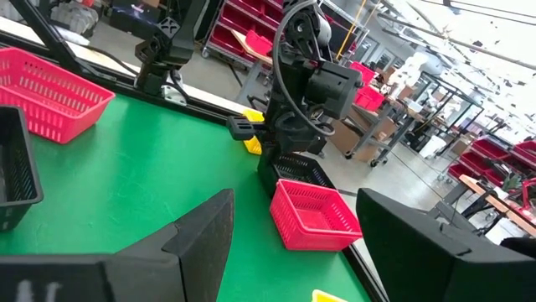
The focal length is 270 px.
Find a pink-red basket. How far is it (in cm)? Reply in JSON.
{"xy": [315, 219], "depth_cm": 51.9}
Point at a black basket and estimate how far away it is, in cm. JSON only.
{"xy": [21, 191], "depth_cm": 25.8}
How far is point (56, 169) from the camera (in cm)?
33.0
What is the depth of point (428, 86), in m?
4.384
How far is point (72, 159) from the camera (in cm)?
35.4
